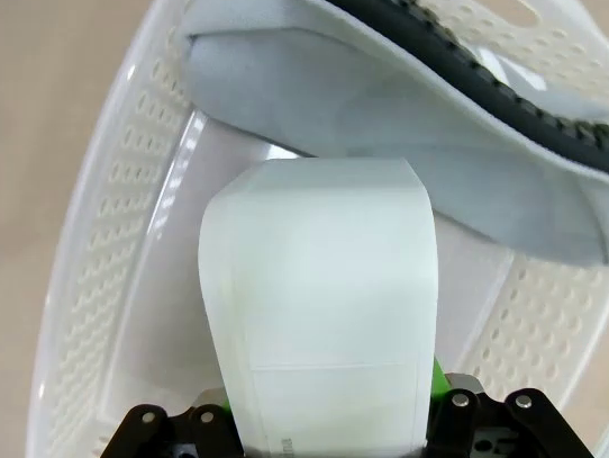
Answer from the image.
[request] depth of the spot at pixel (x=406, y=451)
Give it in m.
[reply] 0.088 m
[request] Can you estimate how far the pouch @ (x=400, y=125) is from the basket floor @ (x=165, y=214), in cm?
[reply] 11.6 cm
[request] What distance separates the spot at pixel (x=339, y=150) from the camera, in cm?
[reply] 15.5 cm
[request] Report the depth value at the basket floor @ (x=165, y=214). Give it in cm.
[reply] 18.7 cm
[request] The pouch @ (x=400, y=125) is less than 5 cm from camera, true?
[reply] no
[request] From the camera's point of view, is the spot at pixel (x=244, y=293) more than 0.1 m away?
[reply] no
